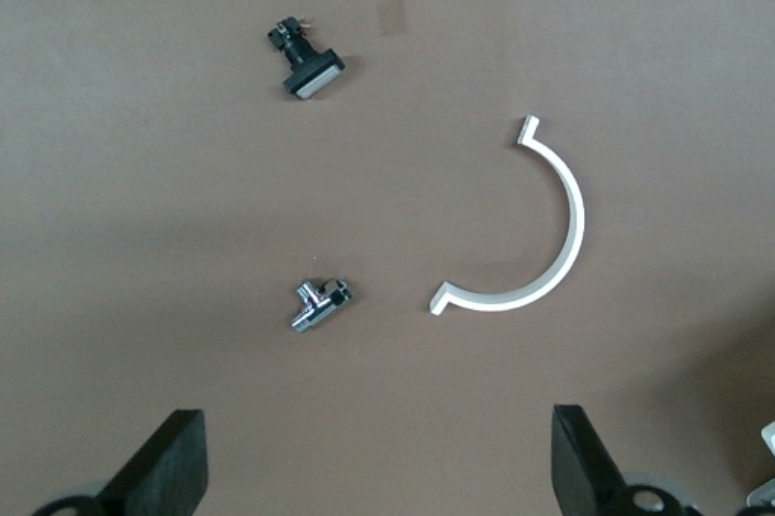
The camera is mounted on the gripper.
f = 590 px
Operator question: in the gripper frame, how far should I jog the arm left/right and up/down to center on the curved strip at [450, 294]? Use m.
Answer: Go 0.037 m to the right and 0.055 m down.
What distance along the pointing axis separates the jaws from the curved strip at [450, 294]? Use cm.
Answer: About 35.8 cm, forward only.
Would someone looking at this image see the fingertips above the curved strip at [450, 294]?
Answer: No.
